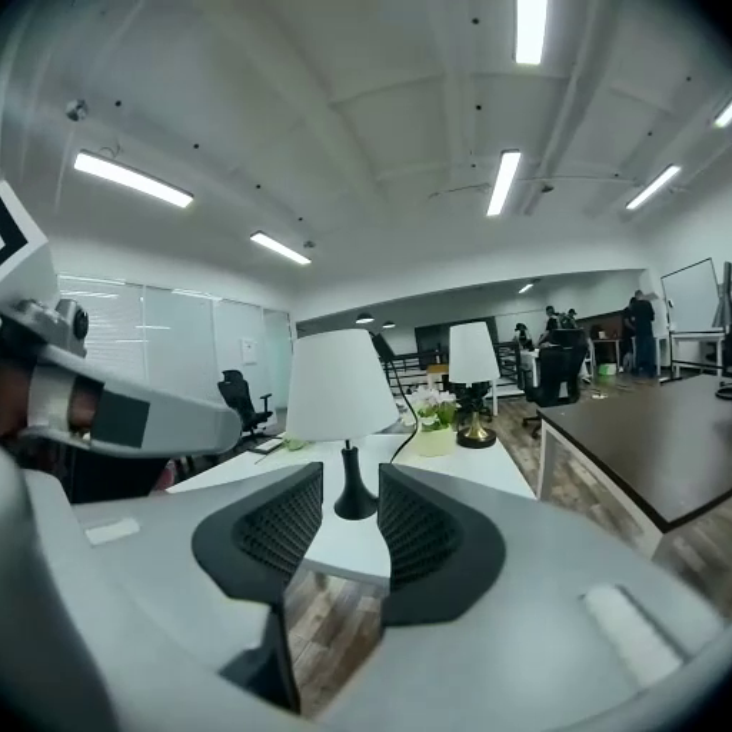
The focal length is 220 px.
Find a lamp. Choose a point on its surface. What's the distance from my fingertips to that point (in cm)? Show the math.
Where the fingertips would meet: pixel (342, 460), depth ≈ 10.7 cm
Lamp: pixel (340, 388), depth ≈ 32.3 cm
Ahead = object depth - fingertip depth = 32.3 - 10.7 = 21.6 cm
Right of the fingertips ≈ -1.5 cm
Down from the fingertips ≈ -0.9 cm
Total distance = √(ahead² + right² + down²) = √(21.6² + (-1.5)² + (-0.9)²) = 21.7 cm
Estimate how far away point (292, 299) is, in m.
4.94
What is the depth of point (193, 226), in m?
2.69
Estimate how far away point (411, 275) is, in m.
3.93
